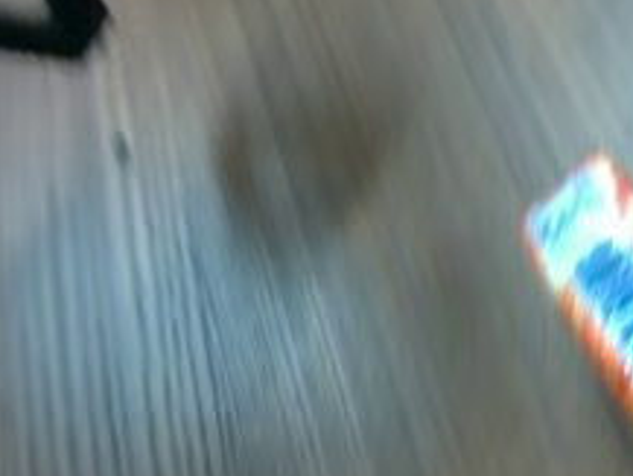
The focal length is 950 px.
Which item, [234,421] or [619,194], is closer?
[619,194]

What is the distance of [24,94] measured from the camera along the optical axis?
391mm

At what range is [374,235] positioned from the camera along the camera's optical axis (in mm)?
279

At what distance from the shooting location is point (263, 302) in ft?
0.96

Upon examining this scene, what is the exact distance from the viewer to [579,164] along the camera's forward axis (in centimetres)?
25.1

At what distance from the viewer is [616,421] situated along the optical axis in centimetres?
21.9

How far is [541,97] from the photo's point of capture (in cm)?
26.6

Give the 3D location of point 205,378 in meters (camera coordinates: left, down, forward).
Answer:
(0.031, 0.042, 0.293)

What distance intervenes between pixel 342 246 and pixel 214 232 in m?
0.05

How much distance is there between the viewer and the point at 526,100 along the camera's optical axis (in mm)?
268

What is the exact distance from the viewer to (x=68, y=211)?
35.3 centimetres

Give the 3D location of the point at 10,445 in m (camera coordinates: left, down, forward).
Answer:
(0.093, 0.066, 0.326)

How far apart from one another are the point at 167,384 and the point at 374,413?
0.238ft

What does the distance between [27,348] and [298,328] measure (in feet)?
0.34

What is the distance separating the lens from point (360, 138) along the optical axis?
0.30 m

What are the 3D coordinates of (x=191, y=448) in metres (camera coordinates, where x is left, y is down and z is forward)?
(0.034, 0.061, 0.286)

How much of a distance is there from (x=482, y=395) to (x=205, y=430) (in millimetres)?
87

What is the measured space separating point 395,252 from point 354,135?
1.75 inches

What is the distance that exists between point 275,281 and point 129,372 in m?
0.06
